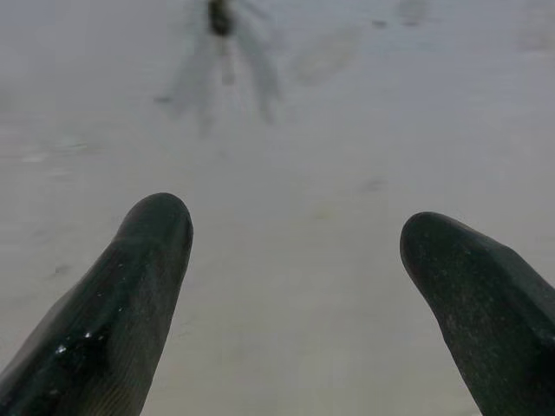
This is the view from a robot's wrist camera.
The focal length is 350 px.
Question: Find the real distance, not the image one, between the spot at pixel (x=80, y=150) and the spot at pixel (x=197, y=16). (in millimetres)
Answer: about 205 mm

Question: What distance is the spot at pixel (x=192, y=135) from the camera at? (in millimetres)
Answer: about 430 mm

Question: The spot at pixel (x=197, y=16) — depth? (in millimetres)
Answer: about 377 mm

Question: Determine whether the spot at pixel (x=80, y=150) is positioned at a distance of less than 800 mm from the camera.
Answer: yes

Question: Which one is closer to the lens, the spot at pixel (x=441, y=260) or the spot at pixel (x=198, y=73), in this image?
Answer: the spot at pixel (x=441, y=260)

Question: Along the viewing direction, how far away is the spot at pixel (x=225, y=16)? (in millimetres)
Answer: about 382 mm

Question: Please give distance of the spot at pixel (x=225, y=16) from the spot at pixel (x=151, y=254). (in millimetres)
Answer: about 381 mm

